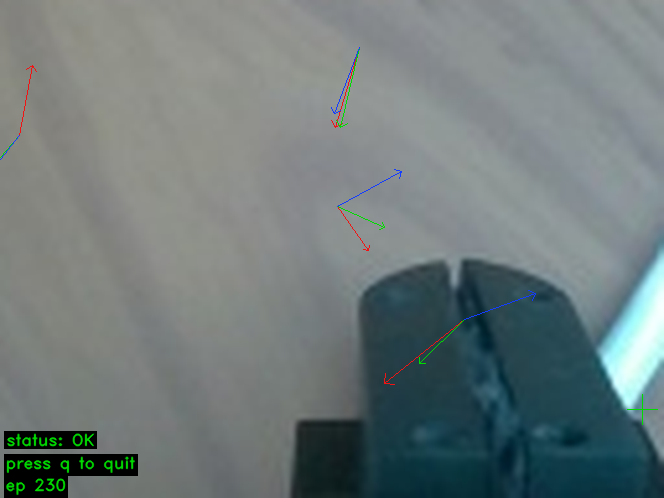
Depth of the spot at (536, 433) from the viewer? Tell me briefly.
Close to 7.7 centimeters.
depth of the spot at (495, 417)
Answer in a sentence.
The spot at (495, 417) sits about 8.1 centimeters away.
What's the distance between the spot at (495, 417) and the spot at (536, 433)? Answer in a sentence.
The distance is about 0.5 centimeters.
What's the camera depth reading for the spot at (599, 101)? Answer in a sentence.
The depth is 12.0 centimeters.
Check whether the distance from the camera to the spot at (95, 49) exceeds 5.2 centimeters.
Yes
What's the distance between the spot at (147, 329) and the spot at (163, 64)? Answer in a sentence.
The distance is about 2.9 centimeters.
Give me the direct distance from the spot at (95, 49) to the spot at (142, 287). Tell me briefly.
About 2.8 centimeters apart.
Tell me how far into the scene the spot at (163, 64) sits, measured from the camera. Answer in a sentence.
The spot at (163, 64) sits about 12.5 centimeters away.
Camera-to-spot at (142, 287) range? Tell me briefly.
Estimated at 12.0 centimeters.
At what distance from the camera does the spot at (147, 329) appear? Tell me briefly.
11.9 centimeters, roughly.
